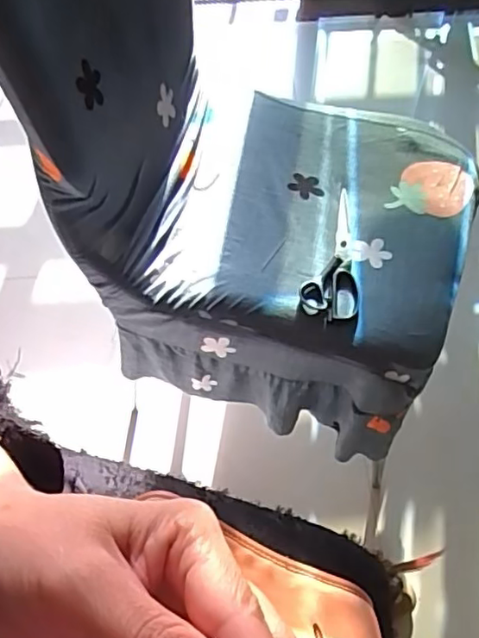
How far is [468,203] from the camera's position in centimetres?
85.1

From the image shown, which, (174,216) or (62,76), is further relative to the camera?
(174,216)

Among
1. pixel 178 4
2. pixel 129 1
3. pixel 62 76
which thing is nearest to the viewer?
pixel 62 76

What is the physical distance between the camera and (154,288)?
76.3cm

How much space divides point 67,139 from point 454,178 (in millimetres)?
520

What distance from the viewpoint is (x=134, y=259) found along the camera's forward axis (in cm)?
75.9

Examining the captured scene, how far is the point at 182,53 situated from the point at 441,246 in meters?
0.406

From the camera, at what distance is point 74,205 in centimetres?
69.4

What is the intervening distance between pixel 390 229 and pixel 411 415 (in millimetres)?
458

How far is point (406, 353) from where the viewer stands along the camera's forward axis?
2.387ft

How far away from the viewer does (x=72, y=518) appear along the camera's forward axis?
7.16 inches

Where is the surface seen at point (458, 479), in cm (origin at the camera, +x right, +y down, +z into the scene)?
(39.6, 29.3, 108.3)

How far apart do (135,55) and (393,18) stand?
1.286m

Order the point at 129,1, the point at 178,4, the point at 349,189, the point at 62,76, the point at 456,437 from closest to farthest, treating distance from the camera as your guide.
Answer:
1. the point at 62,76
2. the point at 129,1
3. the point at 178,4
4. the point at 349,189
5. the point at 456,437

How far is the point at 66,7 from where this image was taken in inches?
23.77

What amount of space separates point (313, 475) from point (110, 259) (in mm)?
581

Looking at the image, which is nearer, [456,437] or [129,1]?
[129,1]

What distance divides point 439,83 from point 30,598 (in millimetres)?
1731

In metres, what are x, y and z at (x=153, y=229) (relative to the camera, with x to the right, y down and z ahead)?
(-0.107, -0.108, 0.783)

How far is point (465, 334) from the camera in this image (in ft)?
4.005

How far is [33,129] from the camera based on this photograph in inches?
23.55

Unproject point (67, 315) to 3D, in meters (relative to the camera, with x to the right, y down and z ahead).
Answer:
(-0.347, -0.002, 1.259)

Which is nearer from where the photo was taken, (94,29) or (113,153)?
(94,29)
